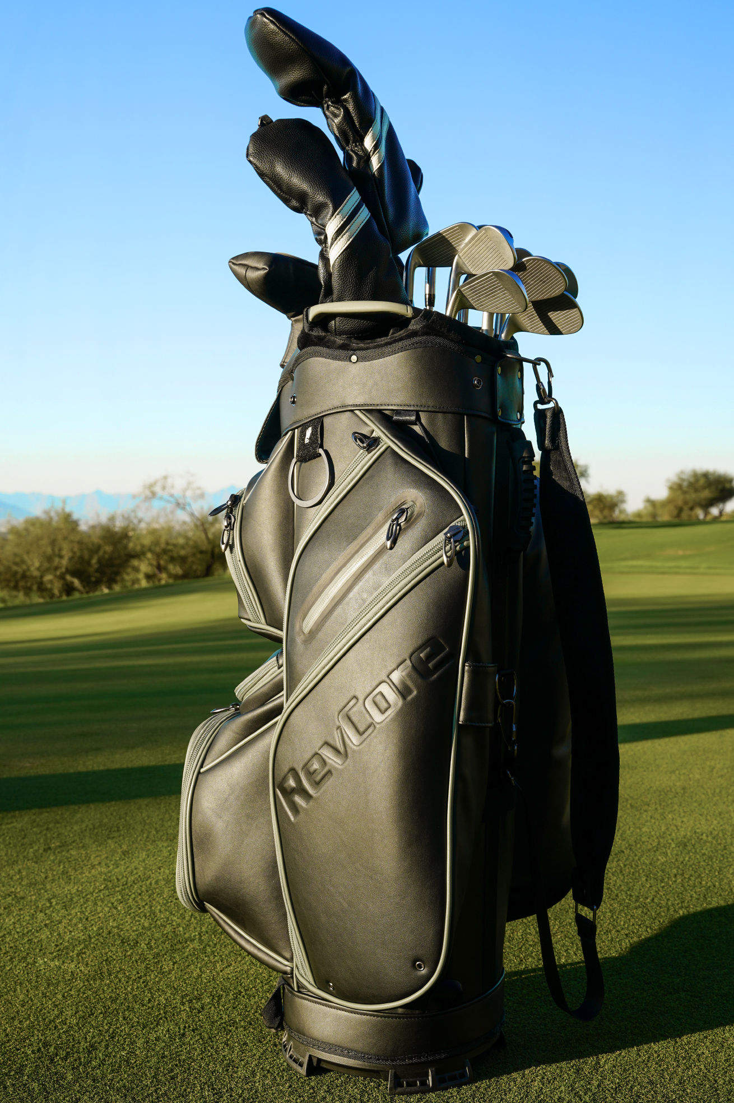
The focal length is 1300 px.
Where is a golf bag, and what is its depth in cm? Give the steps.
Location: (400, 642)
Edges: (323, 40), (423, 1090)
Size in the image = √((423 - 323)² + (1090 - 40)²) = 1055 px
Actual size ≈ 121.2 cm
Depth = focal length × actual size / size in the image = 1300 × 121.2 / 1055 = 149.3 cm
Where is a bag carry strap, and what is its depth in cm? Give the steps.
Location: (584, 694)
Edges: (546, 363), (590, 1014)
Size in the image = √((590 - 546)² + (1014 - 363)²) = 652 px
Actual size ≈ 80.0 cm
Depth = focal length × actual size / size in the image = 1300 × 80.0 / 652 = 159.5 cm
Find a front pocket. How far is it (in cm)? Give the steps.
Location: (376, 786)
Edges: (346, 1004), (459, 517)
Size in the image = √((459 - 346)² + (1004 - 517)²) = 500 px
Actual size ≈ 54.0 cm
Depth = focal length × actual size / size in the image = 1300 × 54.0 / 500 = 140.4 cm
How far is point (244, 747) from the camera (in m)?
1.555
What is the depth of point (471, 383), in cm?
149.2
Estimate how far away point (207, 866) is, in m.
1.570
